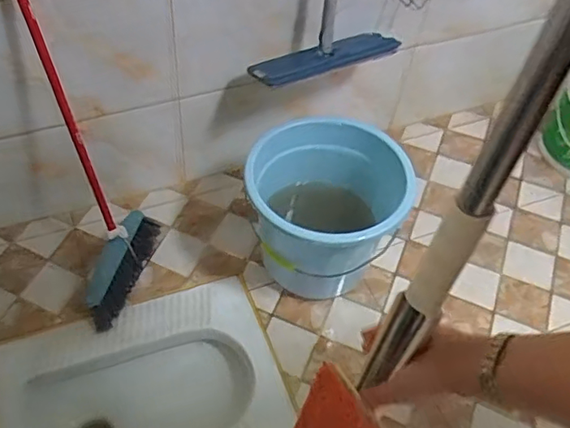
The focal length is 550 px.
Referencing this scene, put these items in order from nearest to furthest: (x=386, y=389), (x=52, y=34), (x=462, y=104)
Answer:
1. (x=386, y=389)
2. (x=52, y=34)
3. (x=462, y=104)

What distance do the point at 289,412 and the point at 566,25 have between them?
0.939 metres

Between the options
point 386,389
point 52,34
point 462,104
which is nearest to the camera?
point 386,389

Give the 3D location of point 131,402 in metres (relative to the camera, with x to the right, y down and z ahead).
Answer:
(-0.338, 0.411, 1.177)

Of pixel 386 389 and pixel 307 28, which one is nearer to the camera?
pixel 386 389

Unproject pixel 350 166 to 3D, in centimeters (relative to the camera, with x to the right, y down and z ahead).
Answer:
(13.5, -10.3, 119.6)

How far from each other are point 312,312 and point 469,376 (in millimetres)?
720

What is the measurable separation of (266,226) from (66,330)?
18.96 inches

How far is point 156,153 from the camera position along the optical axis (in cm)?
127.1

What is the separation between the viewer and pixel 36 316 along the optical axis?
113.8 cm

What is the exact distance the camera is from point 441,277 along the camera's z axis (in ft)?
1.495

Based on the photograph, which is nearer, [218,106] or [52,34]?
[52,34]

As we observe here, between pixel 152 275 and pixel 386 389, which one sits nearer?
pixel 386 389

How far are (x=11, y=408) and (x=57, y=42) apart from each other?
72.0 centimetres

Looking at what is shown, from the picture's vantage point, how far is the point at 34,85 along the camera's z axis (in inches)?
40.56

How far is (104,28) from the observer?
0.979 metres

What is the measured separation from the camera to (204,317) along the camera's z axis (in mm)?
1188

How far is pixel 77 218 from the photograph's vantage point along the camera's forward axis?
1333 mm

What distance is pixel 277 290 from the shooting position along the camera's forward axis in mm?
1228

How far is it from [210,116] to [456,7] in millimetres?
616

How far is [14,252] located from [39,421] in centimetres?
38.4

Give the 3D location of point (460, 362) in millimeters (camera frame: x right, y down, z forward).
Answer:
(150, 129, 507)

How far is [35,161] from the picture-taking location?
45.43 inches
